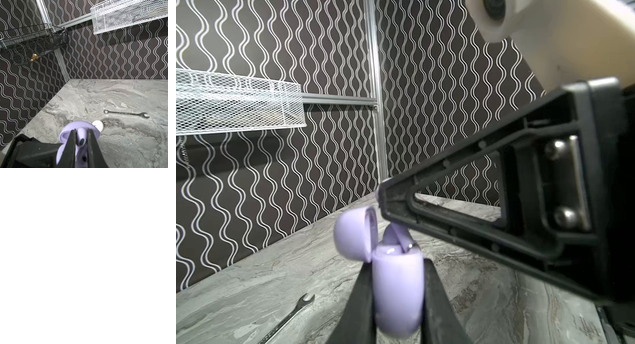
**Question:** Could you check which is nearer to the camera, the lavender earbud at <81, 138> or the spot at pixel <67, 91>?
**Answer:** lavender earbud at <81, 138>

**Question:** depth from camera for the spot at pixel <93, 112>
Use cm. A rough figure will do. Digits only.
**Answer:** 47

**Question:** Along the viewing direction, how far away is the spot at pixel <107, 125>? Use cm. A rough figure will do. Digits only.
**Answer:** 39

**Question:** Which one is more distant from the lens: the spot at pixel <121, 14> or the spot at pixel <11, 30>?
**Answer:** spot at pixel <11, 30>

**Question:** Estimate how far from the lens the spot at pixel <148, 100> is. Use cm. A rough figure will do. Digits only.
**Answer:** 45

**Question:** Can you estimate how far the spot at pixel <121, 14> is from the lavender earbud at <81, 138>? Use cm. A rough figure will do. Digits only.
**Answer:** 47

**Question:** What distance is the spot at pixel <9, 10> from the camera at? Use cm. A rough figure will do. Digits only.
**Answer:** 47

